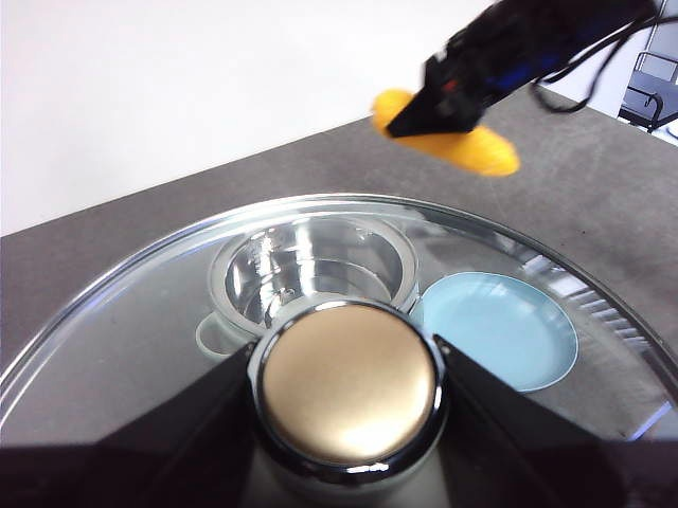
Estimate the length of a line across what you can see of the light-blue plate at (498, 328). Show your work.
Real size ≈ 19.8 cm
Edges: (436, 281), (571, 367)
Size in pixels = √((571 - 436)² + (367 - 281)²) = 160 px
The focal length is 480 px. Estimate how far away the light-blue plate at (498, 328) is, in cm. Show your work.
Distance = focal length · real size / size in pixels = 480 · 19.8 / 160 = 59.4 cm
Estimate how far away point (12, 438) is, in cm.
16.1
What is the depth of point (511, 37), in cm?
36.2
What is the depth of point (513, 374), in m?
0.573
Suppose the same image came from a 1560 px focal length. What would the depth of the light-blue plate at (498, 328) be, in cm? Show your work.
Distance = focal length · real size / size in pixels = 1560 · 19.8 / 160 = 193.1 cm
